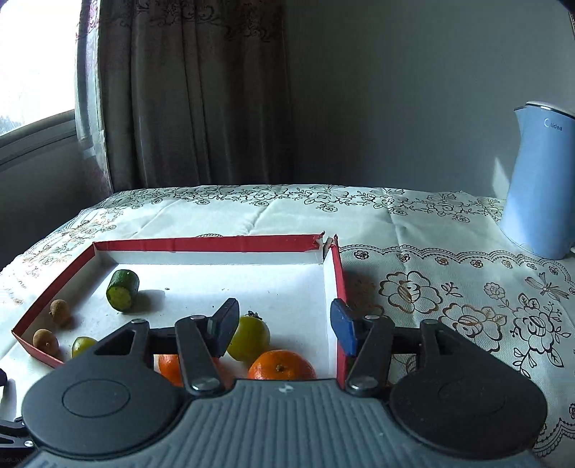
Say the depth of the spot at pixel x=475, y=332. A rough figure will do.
7 in
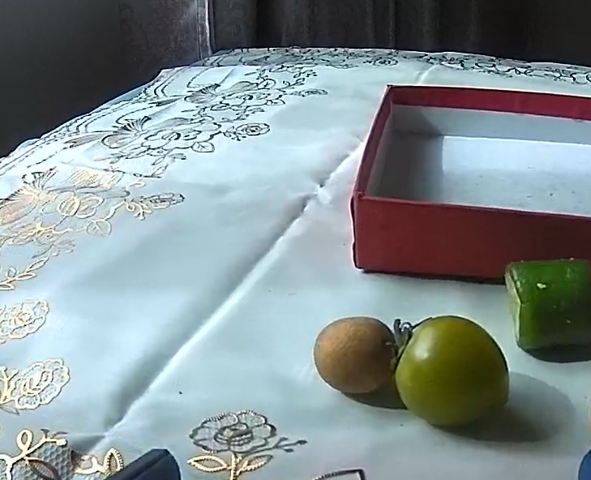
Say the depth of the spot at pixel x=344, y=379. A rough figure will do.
7 in
